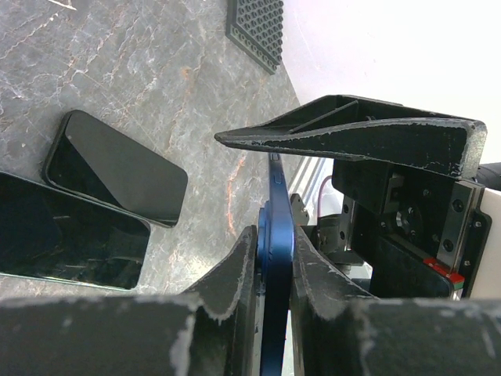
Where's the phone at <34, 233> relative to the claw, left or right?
Going by the photo, left.
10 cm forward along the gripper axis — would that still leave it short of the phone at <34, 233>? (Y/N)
N
